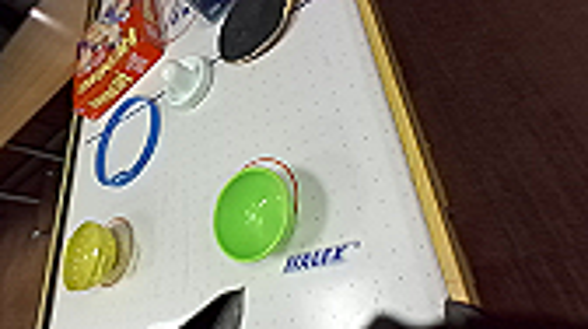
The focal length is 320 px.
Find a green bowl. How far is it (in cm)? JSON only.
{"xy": [253, 211], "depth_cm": 41.0}
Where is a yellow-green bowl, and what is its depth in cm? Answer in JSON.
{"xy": [89, 253], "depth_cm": 55.1}
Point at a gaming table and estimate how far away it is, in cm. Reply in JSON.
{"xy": [351, 159], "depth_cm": 36.5}
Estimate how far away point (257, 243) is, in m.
0.387
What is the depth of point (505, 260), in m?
0.863
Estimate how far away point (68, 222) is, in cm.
70.9
